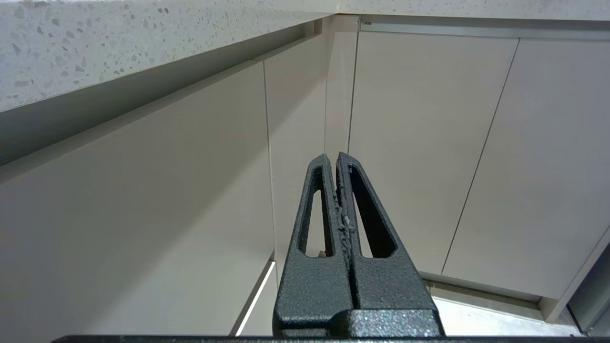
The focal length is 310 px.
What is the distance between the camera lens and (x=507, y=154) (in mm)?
736

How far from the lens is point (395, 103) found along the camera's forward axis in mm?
751

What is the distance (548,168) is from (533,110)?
0.156m

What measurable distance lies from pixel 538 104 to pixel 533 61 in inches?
3.71

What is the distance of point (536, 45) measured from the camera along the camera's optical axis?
2.000 feet

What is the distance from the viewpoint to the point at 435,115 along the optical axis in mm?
737

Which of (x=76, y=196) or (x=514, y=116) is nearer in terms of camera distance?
(x=76, y=196)

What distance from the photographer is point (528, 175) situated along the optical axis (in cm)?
74.7

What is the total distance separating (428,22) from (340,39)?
0.190 m

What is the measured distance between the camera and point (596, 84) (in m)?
0.615

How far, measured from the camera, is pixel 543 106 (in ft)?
2.169

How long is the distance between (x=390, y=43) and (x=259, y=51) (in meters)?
0.379

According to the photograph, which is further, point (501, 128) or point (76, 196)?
point (501, 128)

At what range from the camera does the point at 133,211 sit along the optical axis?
23.7 centimetres

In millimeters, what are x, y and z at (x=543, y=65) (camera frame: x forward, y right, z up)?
(623, 482, 230)

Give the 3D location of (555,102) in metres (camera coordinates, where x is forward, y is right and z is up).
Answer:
(0.651, 0.529, 0.160)

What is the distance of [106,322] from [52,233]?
0.289ft

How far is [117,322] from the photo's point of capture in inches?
9.27

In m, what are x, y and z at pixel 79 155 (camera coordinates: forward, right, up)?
(0.186, -0.136, 0.014)

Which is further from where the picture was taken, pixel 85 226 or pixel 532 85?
pixel 532 85

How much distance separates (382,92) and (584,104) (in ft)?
1.352
